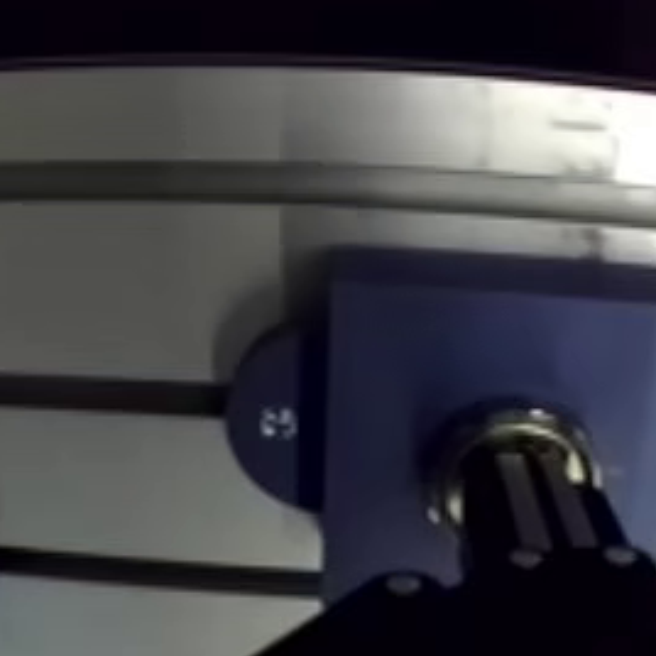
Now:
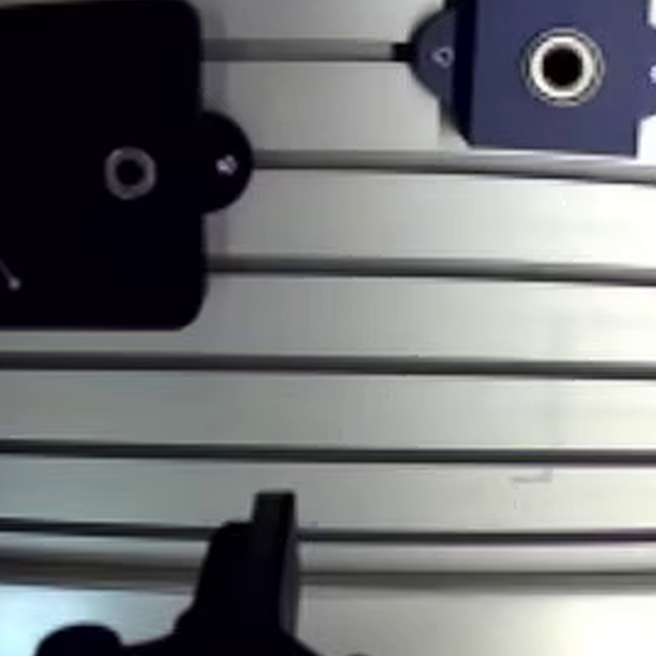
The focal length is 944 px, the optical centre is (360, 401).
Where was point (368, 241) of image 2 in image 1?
out of view
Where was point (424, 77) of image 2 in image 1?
[247, 454]
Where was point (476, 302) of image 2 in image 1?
out of view
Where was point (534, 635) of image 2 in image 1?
out of view
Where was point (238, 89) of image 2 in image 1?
out of view
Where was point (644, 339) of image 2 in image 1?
out of view
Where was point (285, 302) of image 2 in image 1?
out of view
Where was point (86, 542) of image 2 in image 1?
out of view
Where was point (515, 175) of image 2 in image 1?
hidden
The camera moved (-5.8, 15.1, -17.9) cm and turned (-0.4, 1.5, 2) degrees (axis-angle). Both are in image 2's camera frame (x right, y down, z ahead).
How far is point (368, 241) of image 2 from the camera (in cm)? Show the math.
Same point in image 1: out of view, so can't triangulate
Depth ≈ 42.7 cm
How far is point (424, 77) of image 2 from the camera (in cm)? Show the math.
Same point in image 1: (247, 454)
Lens distortion: too large to triangulate
Depth ≈ 38.4 cm
